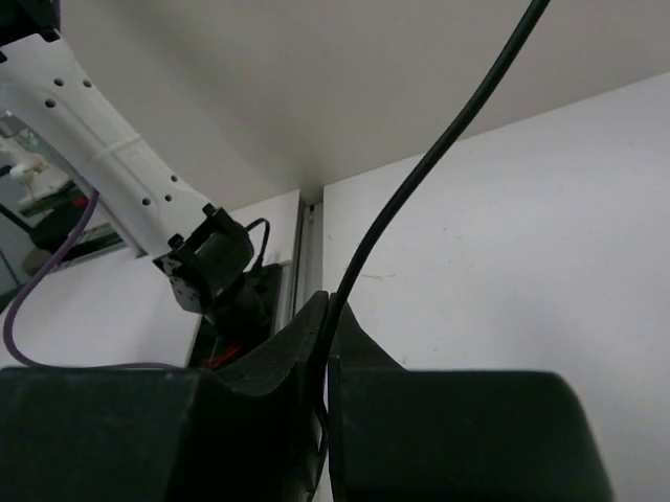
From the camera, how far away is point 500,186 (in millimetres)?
534

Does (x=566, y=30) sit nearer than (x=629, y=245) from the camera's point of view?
No

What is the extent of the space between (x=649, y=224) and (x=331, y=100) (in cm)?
43.4

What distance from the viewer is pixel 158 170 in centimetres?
37.1

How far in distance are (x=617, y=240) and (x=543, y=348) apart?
0.150 meters

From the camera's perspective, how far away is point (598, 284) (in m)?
0.371

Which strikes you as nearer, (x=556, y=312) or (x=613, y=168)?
(x=556, y=312)

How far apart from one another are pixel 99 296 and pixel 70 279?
0.488 ft

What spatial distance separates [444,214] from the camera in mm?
530

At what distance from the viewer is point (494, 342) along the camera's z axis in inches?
14.32

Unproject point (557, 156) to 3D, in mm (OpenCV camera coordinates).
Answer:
(284, -122, 543)

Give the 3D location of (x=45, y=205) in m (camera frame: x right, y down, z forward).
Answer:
(-0.895, -0.127, 1.217)

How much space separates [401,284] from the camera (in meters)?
0.461

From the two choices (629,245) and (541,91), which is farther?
(541,91)

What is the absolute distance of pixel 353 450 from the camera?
30 millimetres

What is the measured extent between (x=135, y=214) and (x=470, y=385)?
1.266 feet

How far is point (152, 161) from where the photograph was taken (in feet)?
1.210

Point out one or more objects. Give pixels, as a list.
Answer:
- cord (418, 178)
